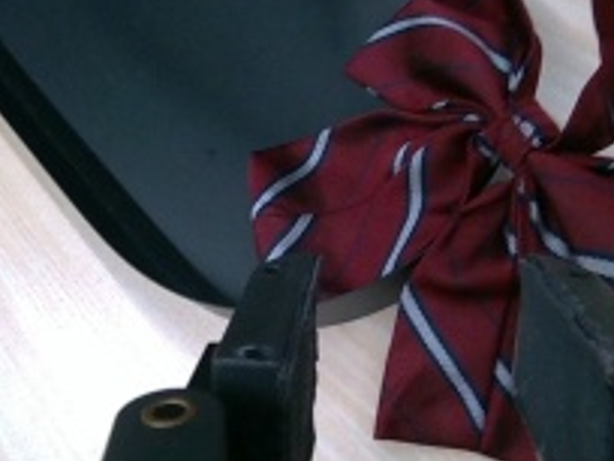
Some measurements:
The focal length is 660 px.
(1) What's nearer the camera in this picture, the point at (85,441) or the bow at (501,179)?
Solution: the bow at (501,179)
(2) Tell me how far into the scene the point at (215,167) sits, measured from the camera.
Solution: 24.2 cm
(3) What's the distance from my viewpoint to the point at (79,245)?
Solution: 24.9 cm
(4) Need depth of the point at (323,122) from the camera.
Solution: 23.6 cm
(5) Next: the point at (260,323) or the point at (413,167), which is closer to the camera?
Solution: the point at (260,323)
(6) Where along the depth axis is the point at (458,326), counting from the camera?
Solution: 17.8 cm
